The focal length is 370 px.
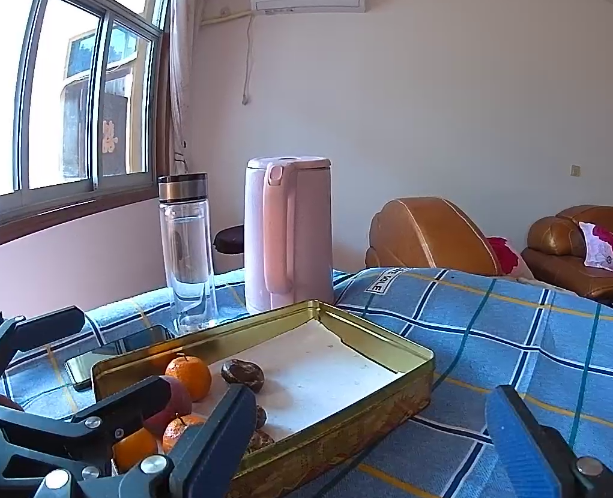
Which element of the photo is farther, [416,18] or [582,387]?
[416,18]

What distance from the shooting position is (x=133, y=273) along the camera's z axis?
6.018 feet

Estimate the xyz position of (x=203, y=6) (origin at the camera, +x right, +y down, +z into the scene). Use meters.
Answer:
(-0.836, -1.802, 2.244)

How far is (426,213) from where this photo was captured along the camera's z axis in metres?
1.469

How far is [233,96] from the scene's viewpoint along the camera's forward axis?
2466 mm

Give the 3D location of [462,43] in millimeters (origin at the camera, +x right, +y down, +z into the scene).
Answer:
(1048, -1540, 2213)

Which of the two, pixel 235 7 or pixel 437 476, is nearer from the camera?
pixel 437 476

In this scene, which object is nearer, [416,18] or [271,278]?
[271,278]

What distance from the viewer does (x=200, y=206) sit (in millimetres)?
444

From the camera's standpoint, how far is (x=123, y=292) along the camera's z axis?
5.670 ft

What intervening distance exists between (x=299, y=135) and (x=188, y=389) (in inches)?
93.42

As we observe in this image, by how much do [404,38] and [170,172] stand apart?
5.996 ft

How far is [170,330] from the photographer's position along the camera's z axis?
47.8 centimetres

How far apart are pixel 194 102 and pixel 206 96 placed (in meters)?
0.104

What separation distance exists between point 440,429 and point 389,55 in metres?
2.576

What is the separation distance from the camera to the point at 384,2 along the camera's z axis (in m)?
2.201

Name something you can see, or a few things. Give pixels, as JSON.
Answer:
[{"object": "tray", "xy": [413, 358]}, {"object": "phone", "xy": [119, 350]}]

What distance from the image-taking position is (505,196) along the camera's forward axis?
2.424 m
